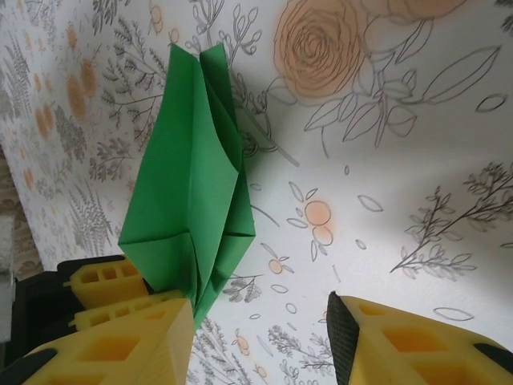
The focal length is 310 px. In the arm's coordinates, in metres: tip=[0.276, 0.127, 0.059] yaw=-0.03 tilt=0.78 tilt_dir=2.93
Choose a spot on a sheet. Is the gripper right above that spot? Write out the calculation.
Sheet: pixel (187, 200)
Spot straight below the gripper: (346, 251)
Gap right in the image ≈ -0.075 m
Gap up in the image ≈ 0.011 m
Image right, in the arm's axes = (cos(yaw), sin(yaw)) = (cos(-0.03), sin(-0.03)) = (1.000, -0.030)
Image up, in the arm's axes = (-sin(yaw), cos(yaw)) = (0.030, 1.000)
Move = gap right * image right + gap up * image up = -0.075 * (1.000, -0.030) + 0.011 * (0.030, 1.000) = (-0.075, 0.013) m
Target = tip + move = (0.276, 0.127) + (-0.075, 0.013) = (0.201, 0.140) m
Length of the move = sqrt((-0.075)^2 + 0.013^2) = 0.076 m
Lined up (within 0.02 m)? 0.076 >= 0.02, so no
